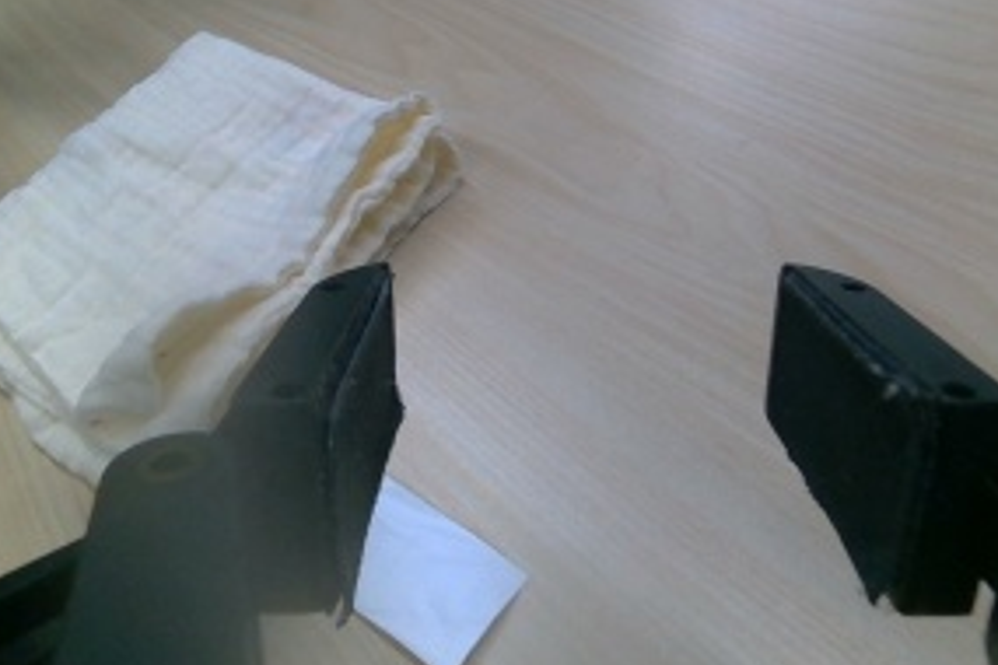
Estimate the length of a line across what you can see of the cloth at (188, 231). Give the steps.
True span ≈ 14.5 cm
Edge pixels: (7, 394), (345, 90)
Span in pixels = sqrt((345 - 7)^2 + (394 - 90)^2) = 455 px
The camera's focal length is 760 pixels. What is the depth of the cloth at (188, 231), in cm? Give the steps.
Depth = focal length * true span / span in pixels = 760 * 14.5 / 455 = 24.2 cm
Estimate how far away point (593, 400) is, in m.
0.20
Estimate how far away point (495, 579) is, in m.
0.17
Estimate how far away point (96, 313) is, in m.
0.23
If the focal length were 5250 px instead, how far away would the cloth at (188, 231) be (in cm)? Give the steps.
Depth = focal length * true span / span in pixels = 5250 * 14.5 / 455 = 167.3 cm
